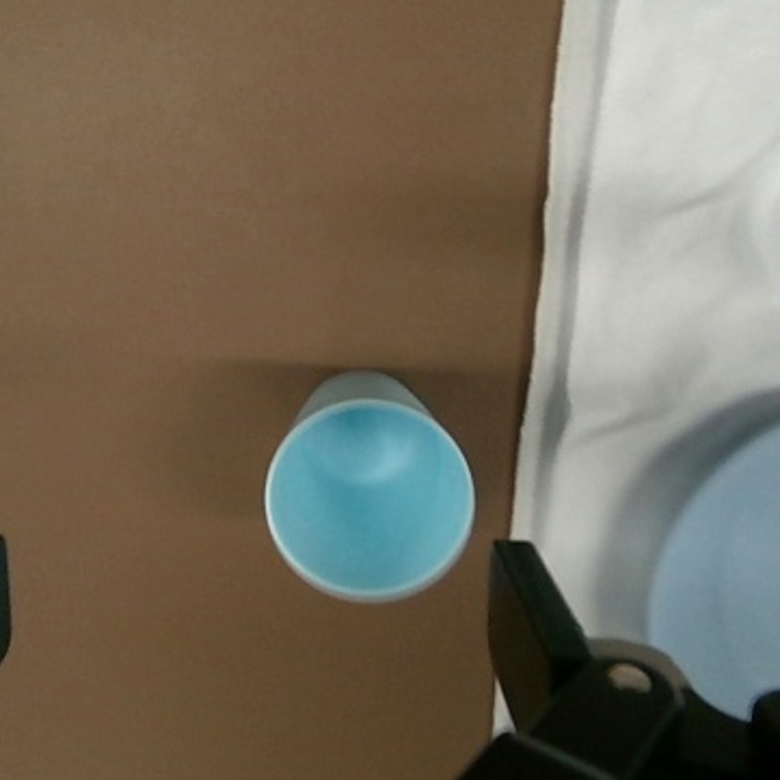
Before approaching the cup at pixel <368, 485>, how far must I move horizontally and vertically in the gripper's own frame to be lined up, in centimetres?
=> It's 4.1 cm to the right and 5.4 cm down.
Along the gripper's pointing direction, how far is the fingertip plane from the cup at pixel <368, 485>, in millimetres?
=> 216 mm along the approach axis.
